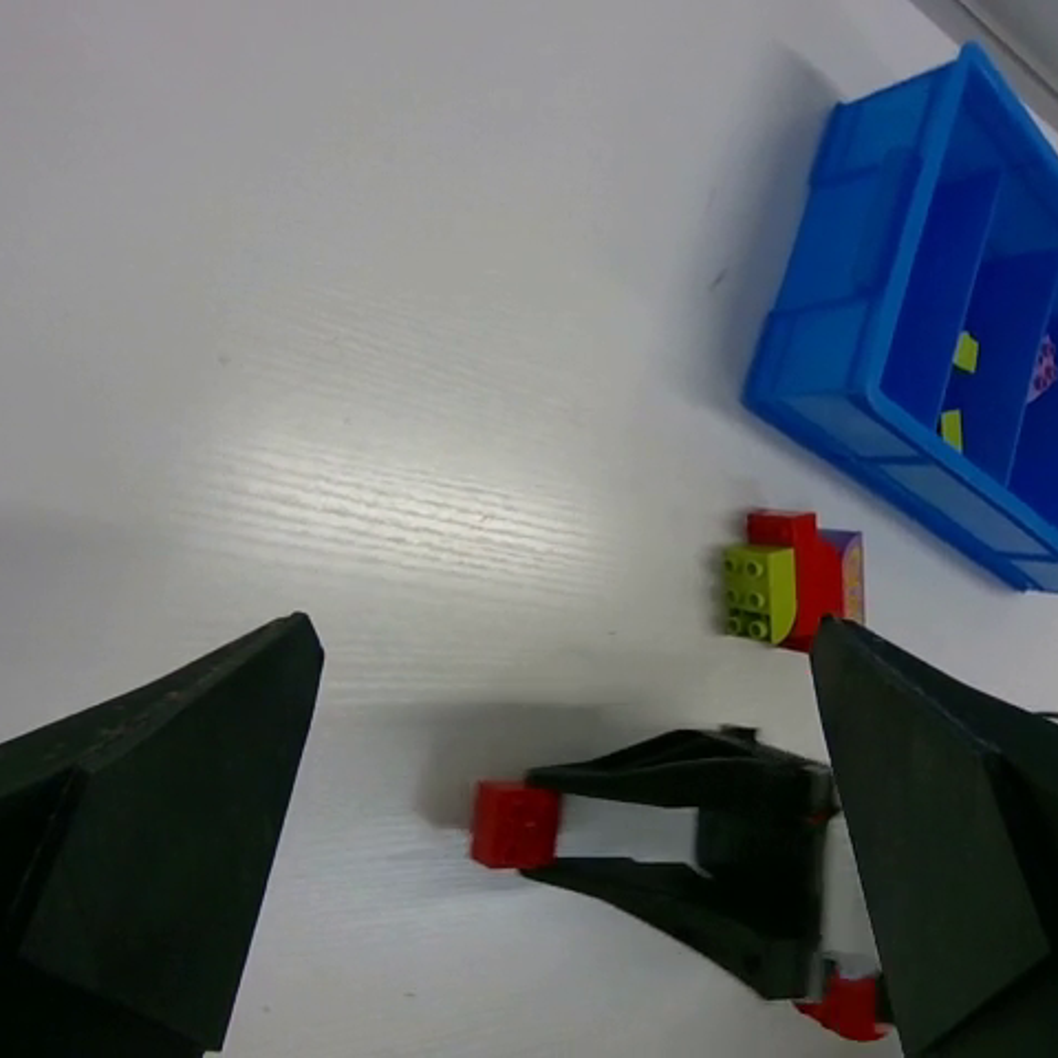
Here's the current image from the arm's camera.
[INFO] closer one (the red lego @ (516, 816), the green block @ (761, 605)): the red lego
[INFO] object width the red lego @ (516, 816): 35 millimeters
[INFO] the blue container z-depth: 493 millimeters
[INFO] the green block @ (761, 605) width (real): 35 millimeters
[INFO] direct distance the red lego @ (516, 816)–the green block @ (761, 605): 165 millimeters
